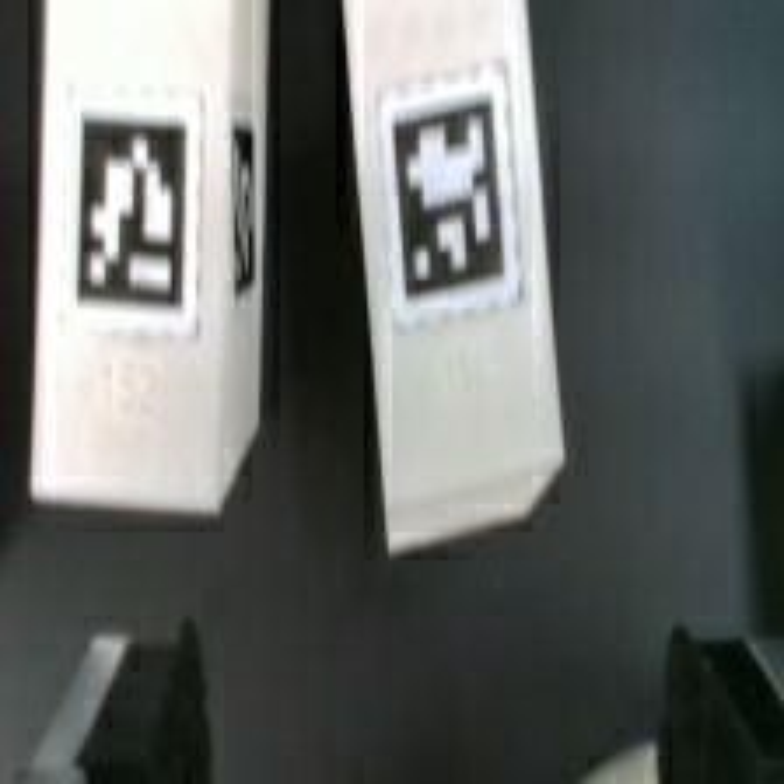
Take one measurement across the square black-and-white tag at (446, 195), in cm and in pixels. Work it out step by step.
Physical size ≈ 2.5 cm
Opposite edges: (385, 200), (514, 191)
Size in the image = sqrt((514 - 385)^2 + (200 - 191)^2) = 129 px
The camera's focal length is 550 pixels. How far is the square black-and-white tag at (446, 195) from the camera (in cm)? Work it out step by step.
Depth = focal length * physical size / size in the image = 550 * 2.5 / 129 = 10.7 cm
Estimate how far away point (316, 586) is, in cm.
13.9
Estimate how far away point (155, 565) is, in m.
0.14
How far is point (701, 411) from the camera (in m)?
0.14
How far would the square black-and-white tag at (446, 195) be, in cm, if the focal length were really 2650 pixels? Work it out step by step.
Depth = focal length * physical size / size in the image = 2650 * 2.5 / 129 = 51.4 cm
